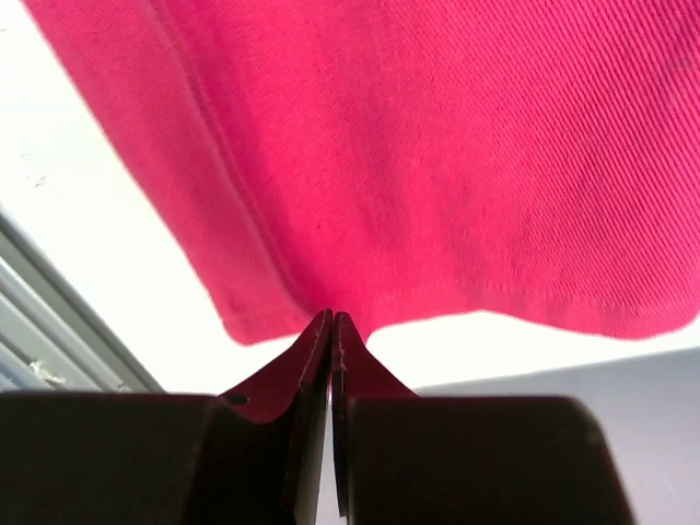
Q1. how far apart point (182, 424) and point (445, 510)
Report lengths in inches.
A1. 0.8 inches

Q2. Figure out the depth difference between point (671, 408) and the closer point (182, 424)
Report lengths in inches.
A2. 8.2 inches

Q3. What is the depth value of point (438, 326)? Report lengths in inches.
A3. 8.6 inches

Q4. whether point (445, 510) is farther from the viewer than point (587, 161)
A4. no

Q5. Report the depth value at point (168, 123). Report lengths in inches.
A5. 5.8 inches

